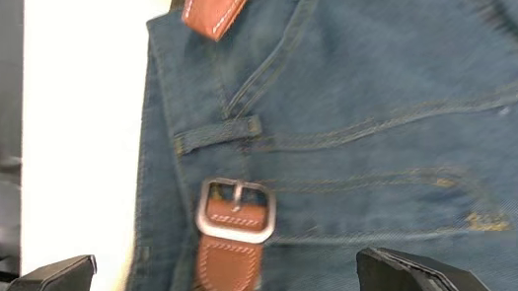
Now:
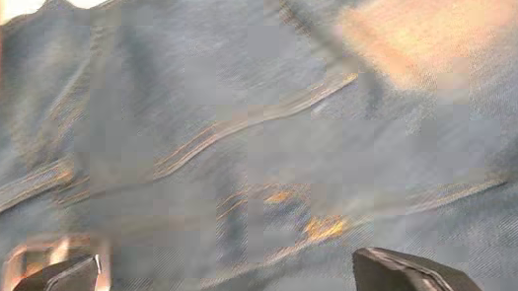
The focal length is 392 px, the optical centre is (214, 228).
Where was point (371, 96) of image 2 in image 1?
out of view
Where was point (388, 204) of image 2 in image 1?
out of view
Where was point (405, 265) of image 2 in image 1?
on the gripper
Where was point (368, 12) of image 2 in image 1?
out of view
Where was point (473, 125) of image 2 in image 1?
out of view
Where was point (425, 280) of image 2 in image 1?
on the gripper
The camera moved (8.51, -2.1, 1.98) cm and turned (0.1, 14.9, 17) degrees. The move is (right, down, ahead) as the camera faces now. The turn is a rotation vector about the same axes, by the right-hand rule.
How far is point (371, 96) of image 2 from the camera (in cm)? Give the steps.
In image 1: out of view, so can't triangulate
Depth ≈ 25.2 cm
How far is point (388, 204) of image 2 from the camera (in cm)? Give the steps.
In image 1: out of view, so can't triangulate
Depth ≈ 21.8 cm
